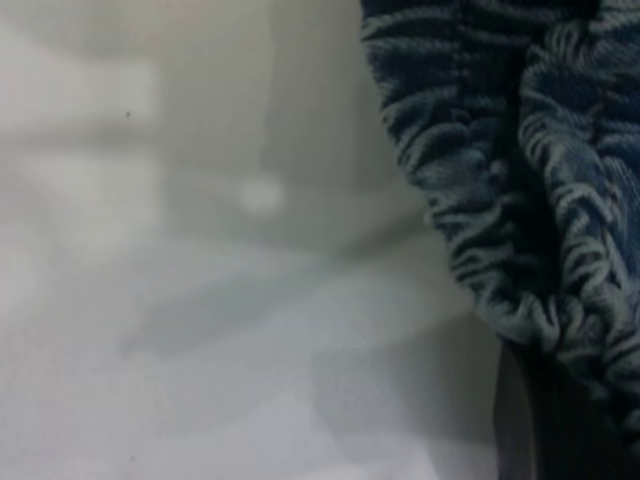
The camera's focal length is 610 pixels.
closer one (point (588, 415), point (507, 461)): Point (588, 415).
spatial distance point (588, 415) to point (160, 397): 83 millimetres.
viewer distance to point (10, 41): 113 millimetres.
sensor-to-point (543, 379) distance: 109 millimetres.
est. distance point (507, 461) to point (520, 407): 17 millimetres.
